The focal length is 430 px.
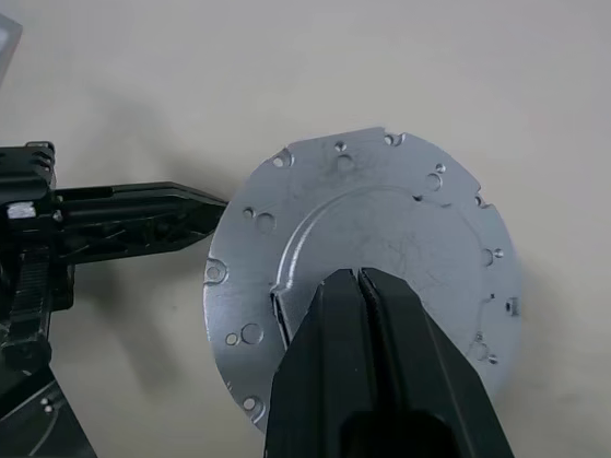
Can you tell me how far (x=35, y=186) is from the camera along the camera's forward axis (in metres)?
0.156

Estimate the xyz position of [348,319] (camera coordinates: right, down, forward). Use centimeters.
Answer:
(0.7, 1.5, 7.1)

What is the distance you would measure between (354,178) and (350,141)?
0.011 metres

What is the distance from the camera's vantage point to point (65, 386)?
0.190m

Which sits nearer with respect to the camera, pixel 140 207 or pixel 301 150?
pixel 301 150

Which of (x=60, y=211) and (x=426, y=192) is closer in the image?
(x=426, y=192)

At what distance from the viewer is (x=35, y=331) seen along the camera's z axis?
0.136 meters

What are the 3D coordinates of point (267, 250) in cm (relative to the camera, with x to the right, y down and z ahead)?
(-0.9, 0.6, 10.4)

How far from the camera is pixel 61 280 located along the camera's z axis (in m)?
0.175

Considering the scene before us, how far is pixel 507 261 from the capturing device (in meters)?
0.119

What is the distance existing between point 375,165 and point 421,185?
14mm

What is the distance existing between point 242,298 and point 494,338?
69mm

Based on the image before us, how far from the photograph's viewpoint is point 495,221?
12.0 cm

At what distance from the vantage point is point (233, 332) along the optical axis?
0.098 metres

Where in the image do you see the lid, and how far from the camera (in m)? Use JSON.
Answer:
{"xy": [399, 226], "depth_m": 0.112}

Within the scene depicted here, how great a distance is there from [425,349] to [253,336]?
45 millimetres

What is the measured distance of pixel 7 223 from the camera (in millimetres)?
154
